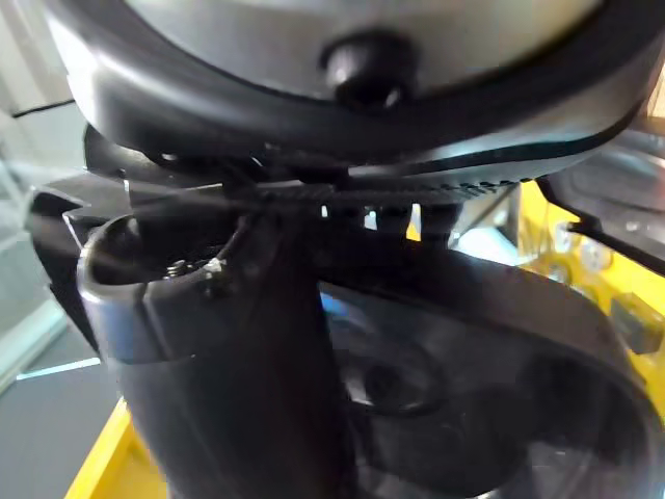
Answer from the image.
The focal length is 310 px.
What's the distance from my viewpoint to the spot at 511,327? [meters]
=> 0.085 metres
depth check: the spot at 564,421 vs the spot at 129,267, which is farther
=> The spot at 564,421
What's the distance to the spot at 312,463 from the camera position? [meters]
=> 0.081 metres
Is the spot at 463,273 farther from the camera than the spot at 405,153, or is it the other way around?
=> The spot at 463,273
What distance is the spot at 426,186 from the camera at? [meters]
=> 0.078 metres
